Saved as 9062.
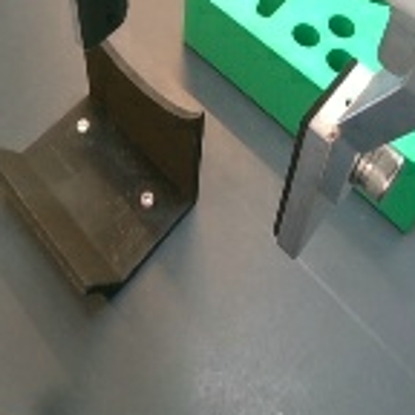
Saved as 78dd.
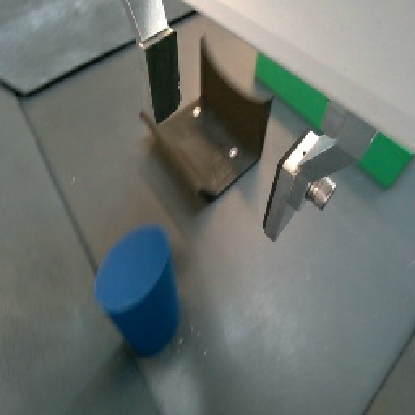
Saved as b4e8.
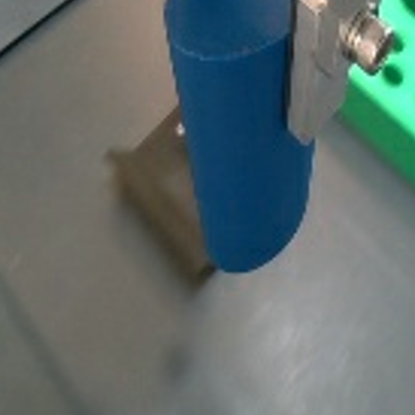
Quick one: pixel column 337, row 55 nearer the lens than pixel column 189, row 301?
yes
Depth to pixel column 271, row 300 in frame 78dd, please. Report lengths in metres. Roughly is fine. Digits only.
0.25
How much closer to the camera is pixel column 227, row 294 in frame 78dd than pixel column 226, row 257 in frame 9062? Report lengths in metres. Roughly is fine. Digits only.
0.07
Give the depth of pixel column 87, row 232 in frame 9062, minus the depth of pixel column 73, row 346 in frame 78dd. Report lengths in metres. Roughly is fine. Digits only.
0.12
